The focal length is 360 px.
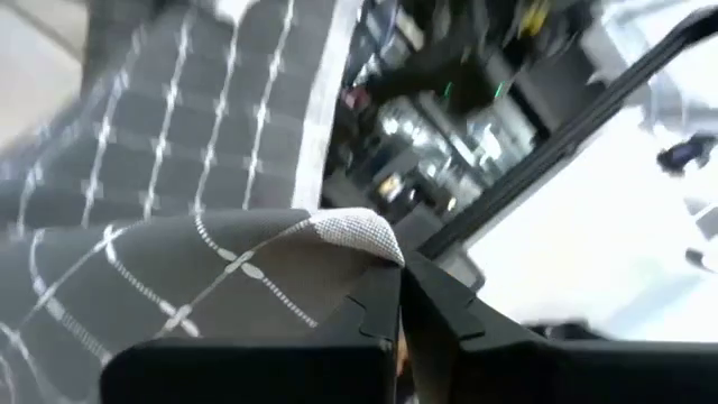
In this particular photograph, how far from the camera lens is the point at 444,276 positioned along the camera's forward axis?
3.32 inches

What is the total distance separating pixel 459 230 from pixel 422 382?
654 mm

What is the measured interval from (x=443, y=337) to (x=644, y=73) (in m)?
0.798

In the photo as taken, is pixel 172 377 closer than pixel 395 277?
Yes

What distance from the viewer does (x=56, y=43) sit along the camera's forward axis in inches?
17.14

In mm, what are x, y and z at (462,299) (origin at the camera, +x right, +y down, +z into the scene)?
(20, 19, 72)

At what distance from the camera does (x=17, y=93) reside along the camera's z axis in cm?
44.6

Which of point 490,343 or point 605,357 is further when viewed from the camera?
point 490,343

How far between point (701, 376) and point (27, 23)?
1.993 ft

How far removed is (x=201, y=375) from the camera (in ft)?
0.118

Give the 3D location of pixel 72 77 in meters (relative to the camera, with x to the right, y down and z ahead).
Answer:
(-0.362, -0.159, 0.448)

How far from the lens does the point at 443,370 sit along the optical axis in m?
0.069

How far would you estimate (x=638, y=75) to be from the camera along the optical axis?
2.100 feet

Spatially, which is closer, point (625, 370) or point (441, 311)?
point (625, 370)

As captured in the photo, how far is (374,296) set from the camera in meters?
0.074

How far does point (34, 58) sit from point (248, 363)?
0.583m

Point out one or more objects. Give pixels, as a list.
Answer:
- towel (356,233)

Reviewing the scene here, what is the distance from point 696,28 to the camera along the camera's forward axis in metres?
0.661
